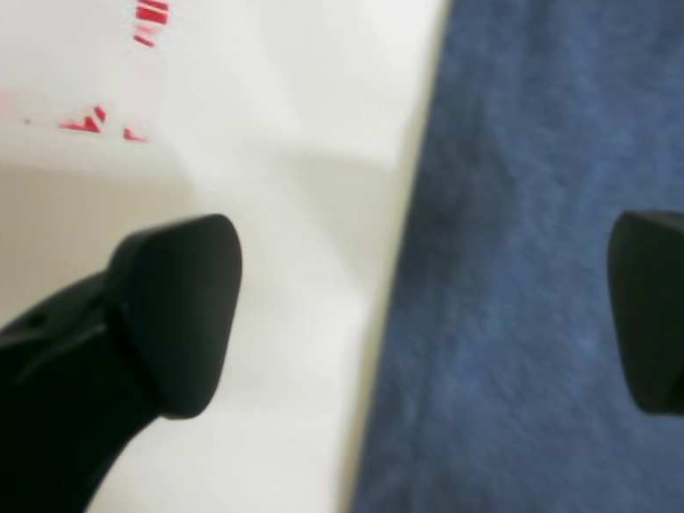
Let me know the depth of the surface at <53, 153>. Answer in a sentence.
The surface at <53, 153> sits 16.5 cm from the camera.
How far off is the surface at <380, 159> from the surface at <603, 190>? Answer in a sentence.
A straight line from the surface at <603, 190> to the surface at <380, 159> would be 7.4 cm long.
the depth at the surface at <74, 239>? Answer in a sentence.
The estimated depth of the surface at <74, 239> from the camera is 16.2 cm.
